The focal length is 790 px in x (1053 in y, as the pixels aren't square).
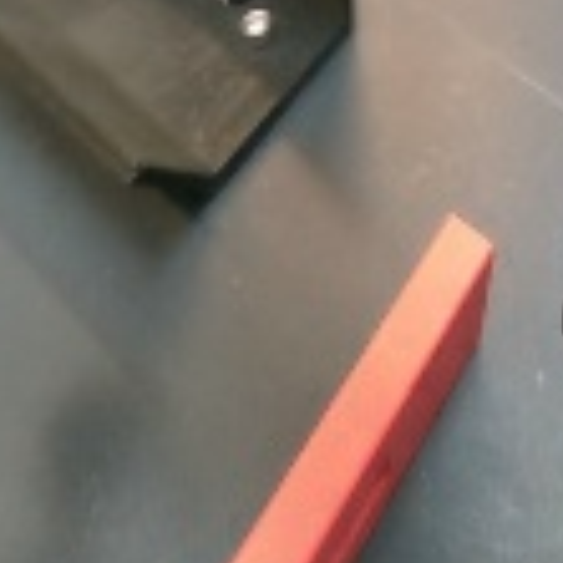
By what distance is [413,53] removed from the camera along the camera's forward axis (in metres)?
0.299

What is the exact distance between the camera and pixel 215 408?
24.9cm

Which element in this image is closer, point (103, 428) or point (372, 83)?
point (103, 428)

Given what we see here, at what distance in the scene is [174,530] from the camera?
0.771 feet

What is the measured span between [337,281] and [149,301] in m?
0.062

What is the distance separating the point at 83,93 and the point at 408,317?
0.127 metres

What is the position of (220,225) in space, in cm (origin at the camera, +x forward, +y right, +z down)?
(27.6, -2.0, -1.4)

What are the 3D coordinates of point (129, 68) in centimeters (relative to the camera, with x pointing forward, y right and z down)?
(30.0, -5.5, -5.9)

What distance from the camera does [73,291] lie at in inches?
10.70

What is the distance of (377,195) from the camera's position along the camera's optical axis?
0.274m

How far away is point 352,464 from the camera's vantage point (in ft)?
0.636

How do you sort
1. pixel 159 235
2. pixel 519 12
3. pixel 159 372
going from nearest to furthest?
pixel 159 372
pixel 159 235
pixel 519 12

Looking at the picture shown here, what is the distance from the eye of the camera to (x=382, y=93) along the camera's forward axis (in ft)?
0.958

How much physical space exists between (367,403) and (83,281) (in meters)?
0.116

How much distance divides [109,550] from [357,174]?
0.403ft

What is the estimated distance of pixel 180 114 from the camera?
28.9 cm

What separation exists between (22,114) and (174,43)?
60 mm

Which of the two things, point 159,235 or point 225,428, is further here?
point 159,235

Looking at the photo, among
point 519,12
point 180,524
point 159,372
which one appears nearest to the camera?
point 180,524

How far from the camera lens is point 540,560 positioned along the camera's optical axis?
21.8cm

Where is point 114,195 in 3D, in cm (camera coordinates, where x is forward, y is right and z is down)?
(28.7, -5.8, -2.3)

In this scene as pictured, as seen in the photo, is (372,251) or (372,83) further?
(372,83)

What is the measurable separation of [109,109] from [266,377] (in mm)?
86
